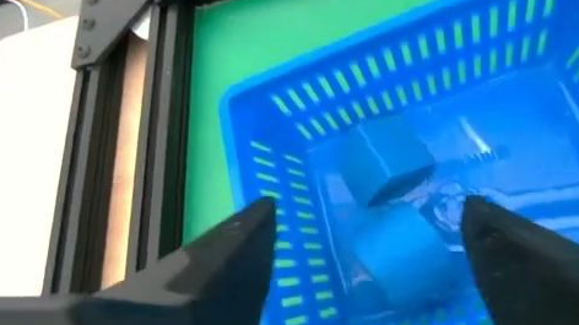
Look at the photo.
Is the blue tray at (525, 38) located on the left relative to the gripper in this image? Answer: no
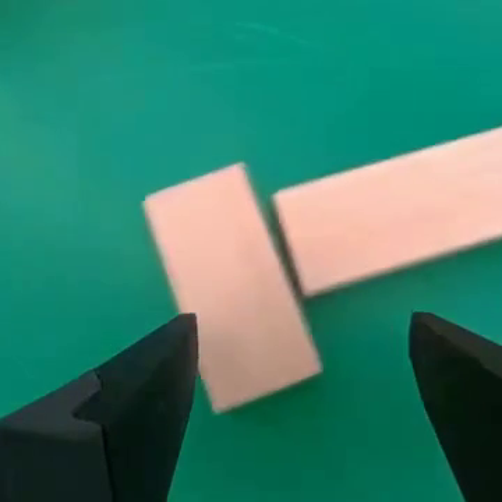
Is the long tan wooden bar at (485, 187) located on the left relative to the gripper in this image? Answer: no
